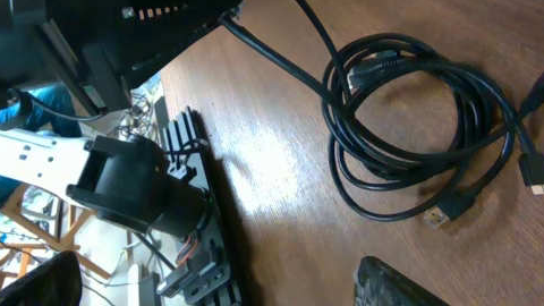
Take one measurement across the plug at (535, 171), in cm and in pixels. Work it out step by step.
Real size ~ 2.7 cm
Edges: (531, 153), (542, 194)
Apparent size = sqrt((542 - 531)**2 + (194 - 153)**2) = 42 px
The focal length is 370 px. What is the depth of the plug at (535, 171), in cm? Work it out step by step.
Depth = focal length * real size / apparent size = 370 * 2.7 / 42 = 23.8 cm
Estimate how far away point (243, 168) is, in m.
0.46
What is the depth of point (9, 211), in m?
1.72
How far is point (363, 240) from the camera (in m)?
0.31
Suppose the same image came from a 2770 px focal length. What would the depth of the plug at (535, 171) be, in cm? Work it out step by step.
Depth = focal length * real size / apparent size = 2770 * 2.7 / 42 = 178.1 cm
